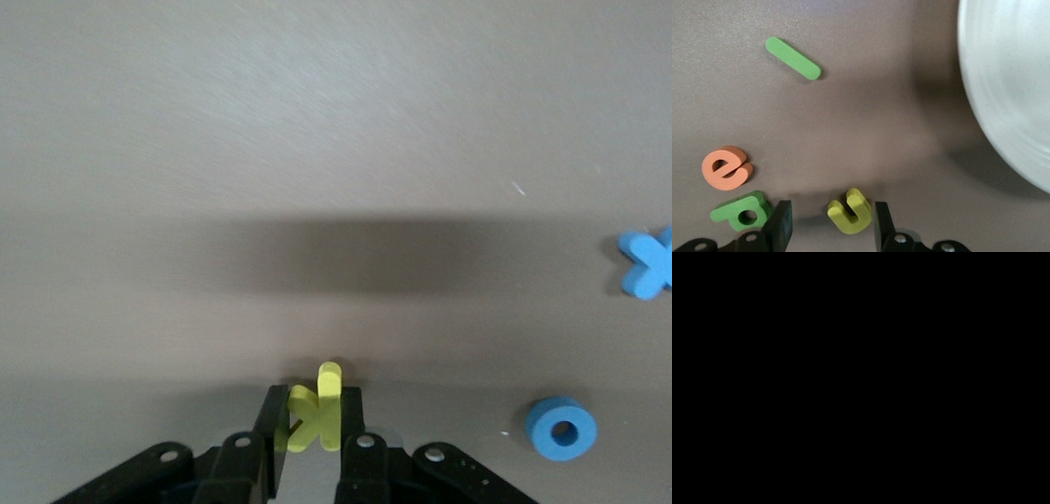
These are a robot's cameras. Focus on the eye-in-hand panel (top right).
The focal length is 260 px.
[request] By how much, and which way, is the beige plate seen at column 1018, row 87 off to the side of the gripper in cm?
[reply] 10.4 cm right
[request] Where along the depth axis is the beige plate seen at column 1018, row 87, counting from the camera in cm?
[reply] ~14.4 cm
